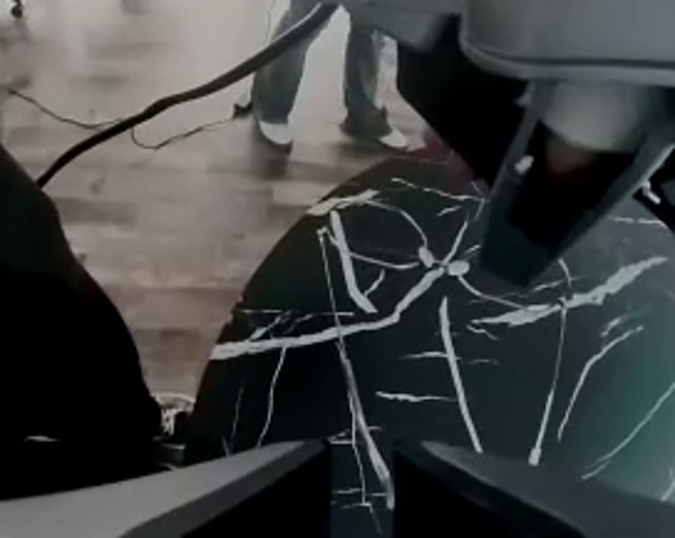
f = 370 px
Camera-to-spot at pixel column 452, row 259 range?
Answer: about 13.3 inches
Camera-to-spot at pixel column 415, row 3 range?
Answer: about 3.6 inches
Camera-to-spot at pixel column 373, row 281 range?
Answer: about 12.2 inches
